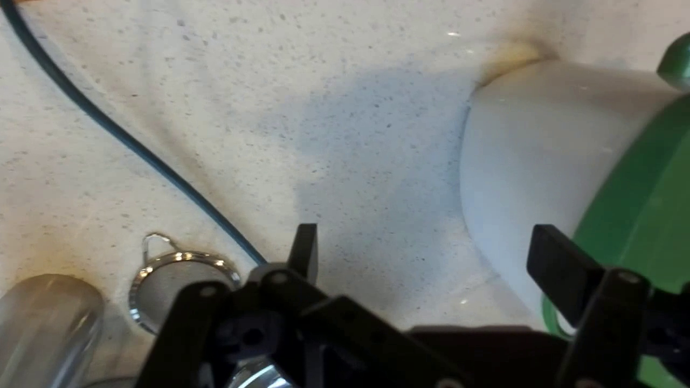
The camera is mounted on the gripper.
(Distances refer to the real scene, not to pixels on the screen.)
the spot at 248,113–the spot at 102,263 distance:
191 mm
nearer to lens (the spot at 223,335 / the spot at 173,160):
the spot at 223,335
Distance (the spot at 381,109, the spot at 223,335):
291 mm
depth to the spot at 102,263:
357 mm
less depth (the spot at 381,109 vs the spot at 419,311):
the spot at 381,109
